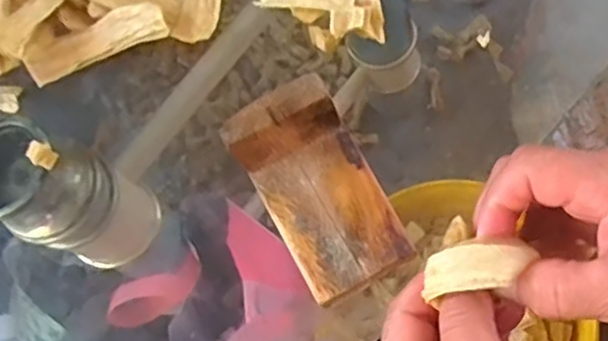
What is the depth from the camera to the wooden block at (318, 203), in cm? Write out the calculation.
Edges: (263, 95), (371, 280)
Physical size parallel to the image plane ≈ 11.7 cm
Size in the image = √((371 − 263)² + (280 − 95)²) = 214 px
Focal length ≈ 660 px
Depth = focal length × physical size / size in the image = 660 × 11.7 / 214 = 36.1 cm
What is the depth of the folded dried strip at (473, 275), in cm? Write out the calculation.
Edges: (423, 282), (539, 256)
Physical size parallel to the image plane ≈ 4.8 cm
Size in the image = √((539 − 423)² + (282 − 256)²) = 119 px
Depth = focal length × physical size / size in the image = 660 × 4.8 / 119 = 26.6 cm
